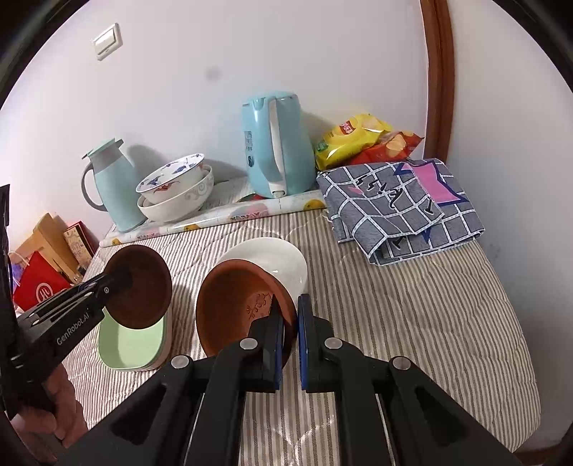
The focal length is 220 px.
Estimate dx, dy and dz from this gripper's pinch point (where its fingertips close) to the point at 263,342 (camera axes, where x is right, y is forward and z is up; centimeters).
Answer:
(-1.2, -4.9, -0.2)

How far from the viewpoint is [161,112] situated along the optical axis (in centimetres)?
40.6

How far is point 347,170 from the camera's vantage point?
14.12 inches

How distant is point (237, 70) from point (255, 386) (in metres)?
0.54

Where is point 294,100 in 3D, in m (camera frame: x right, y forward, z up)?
(0.006, 0.341, 0.261)

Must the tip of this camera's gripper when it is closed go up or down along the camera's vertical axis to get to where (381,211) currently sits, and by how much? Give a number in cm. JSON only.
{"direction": "up", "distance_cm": 8.6}

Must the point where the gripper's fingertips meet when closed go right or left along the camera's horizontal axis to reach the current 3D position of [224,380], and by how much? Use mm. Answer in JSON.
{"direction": "left", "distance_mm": 22}

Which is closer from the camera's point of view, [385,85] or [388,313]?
[388,313]

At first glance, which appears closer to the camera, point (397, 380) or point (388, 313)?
point (397, 380)

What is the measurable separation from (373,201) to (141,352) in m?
0.43

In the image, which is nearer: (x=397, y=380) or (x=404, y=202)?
(x=397, y=380)

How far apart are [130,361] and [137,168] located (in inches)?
20.37

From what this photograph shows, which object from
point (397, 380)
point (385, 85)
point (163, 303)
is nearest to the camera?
point (397, 380)

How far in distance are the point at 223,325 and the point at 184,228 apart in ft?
1.13

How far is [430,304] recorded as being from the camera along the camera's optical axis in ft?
0.80

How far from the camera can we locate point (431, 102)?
1.320 feet

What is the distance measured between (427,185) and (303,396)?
1.214ft

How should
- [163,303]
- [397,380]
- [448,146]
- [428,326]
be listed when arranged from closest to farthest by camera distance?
[397,380] < [163,303] < [428,326] < [448,146]

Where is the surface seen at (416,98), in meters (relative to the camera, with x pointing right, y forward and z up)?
(0.328, 0.415, 0.381)

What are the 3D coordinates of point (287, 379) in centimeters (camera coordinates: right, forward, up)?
(-0.4, 21.5, -15.2)

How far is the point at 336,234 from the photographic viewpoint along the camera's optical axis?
0.34m

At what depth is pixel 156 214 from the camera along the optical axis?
1.276 feet

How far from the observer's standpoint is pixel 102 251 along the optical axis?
1.442 ft

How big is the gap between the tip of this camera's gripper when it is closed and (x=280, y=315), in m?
0.03

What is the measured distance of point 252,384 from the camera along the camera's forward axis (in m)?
0.06

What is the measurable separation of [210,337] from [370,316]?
203mm

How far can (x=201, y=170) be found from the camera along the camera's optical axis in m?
0.43
